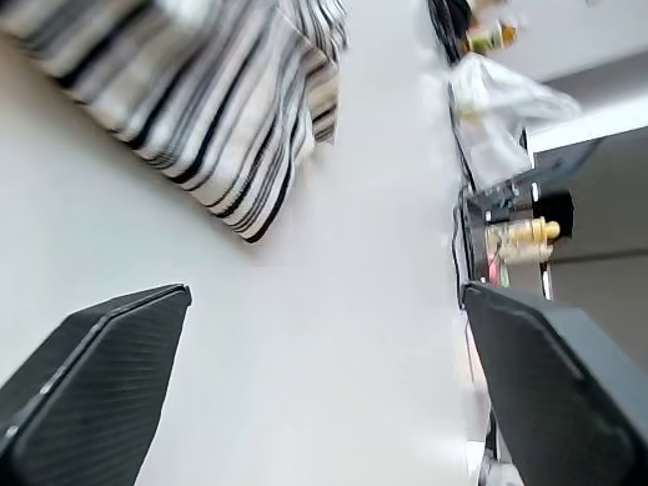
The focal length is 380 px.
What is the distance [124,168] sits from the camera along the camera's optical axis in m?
0.118

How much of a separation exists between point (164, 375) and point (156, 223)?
55 mm

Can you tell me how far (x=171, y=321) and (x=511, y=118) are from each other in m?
0.812

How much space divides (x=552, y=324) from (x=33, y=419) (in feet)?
0.265

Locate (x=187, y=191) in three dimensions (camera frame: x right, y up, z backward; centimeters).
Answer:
(-4.8, 1.8, -13.6)

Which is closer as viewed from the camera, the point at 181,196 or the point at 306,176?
the point at 181,196

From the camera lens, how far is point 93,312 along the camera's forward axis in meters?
0.071

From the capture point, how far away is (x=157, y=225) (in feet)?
0.407

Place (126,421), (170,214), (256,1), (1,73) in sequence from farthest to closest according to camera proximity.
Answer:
1. (256,1)
2. (170,214)
3. (1,73)
4. (126,421)

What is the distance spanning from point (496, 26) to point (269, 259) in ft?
3.468

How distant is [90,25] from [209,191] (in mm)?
55

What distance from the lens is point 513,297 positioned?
0.251 ft

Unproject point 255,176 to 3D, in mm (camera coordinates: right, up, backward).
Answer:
(-28, 27, -157)

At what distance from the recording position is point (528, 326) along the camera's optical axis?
6.8 centimetres

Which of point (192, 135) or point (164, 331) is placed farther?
point (192, 135)

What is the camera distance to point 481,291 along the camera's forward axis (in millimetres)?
91

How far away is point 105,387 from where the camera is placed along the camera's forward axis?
0.065 m

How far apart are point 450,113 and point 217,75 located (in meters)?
0.729

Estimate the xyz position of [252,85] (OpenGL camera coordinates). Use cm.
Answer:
(-2.9, 6.4, -16.2)

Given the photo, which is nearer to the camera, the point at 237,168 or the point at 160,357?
the point at 160,357

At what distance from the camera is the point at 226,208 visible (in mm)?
145

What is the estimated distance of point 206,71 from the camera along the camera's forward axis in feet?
0.459

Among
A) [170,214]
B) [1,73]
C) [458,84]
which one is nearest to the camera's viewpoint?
[1,73]
